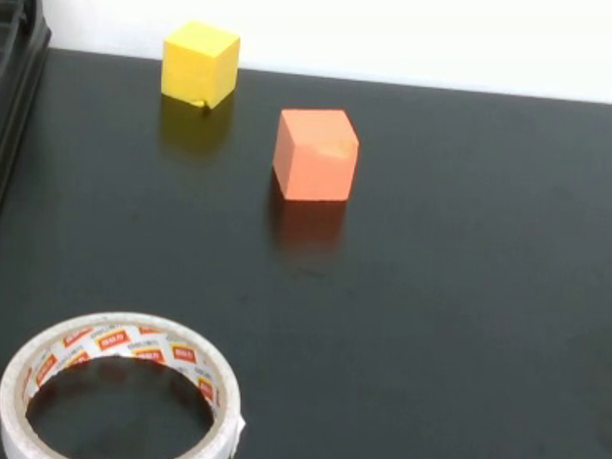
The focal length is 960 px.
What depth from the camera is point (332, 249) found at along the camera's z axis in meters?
0.522

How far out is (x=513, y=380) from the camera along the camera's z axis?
465 mm

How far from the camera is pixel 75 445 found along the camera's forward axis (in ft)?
1.252

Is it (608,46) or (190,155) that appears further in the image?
(608,46)

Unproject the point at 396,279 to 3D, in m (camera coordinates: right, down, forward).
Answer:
(0.048, 0.026, 0.510)

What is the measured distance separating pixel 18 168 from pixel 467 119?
0.302 metres

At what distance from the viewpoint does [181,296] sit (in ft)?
1.536

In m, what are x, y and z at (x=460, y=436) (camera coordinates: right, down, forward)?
(0.069, 0.093, 0.429)

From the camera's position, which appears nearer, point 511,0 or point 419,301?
point 419,301

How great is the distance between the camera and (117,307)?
45.4 cm

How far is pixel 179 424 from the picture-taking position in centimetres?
40.1

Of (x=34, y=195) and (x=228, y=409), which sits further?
(x=34, y=195)

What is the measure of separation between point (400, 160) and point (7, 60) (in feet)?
0.793

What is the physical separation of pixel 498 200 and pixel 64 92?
0.902 feet

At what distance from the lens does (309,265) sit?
0.506 metres

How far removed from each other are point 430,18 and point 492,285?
233mm

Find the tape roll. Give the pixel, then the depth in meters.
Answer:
(119, 415), 0.399 meters

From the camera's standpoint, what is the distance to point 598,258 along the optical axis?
56.1 centimetres
